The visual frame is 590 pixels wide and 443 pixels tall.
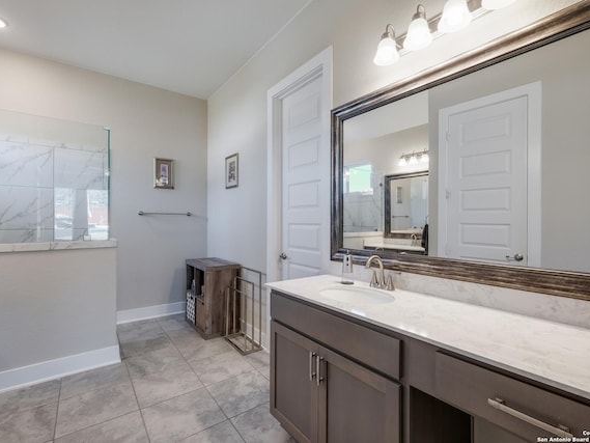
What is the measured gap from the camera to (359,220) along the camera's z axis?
5.92ft

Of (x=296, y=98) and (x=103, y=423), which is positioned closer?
(x=103, y=423)

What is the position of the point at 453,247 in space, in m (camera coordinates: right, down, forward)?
(0.72, 0.12, 1.32)

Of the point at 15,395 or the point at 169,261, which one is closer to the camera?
the point at 15,395

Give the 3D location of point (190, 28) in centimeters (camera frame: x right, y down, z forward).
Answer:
(-86, -159, 240)

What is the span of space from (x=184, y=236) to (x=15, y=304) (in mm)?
1759

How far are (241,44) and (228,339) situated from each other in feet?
9.01

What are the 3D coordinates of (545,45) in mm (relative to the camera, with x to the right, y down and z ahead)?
(906, -636, 1057)

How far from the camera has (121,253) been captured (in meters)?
3.28

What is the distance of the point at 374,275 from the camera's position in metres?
1.56

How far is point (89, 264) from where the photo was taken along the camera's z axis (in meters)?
2.33

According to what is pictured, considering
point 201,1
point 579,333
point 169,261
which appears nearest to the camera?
point 579,333

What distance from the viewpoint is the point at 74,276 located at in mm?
2282

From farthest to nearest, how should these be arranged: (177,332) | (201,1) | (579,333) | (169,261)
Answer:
(169,261)
(177,332)
(201,1)
(579,333)

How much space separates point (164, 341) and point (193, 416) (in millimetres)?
1238

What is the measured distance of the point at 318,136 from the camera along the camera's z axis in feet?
7.06

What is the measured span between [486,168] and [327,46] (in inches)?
53.3

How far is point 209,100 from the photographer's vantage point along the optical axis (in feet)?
12.4

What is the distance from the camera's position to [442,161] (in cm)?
136

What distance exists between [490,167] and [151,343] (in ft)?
9.83

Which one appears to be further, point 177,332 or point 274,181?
point 177,332

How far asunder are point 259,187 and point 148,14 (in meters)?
1.57

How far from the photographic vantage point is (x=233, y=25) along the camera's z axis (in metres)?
2.36
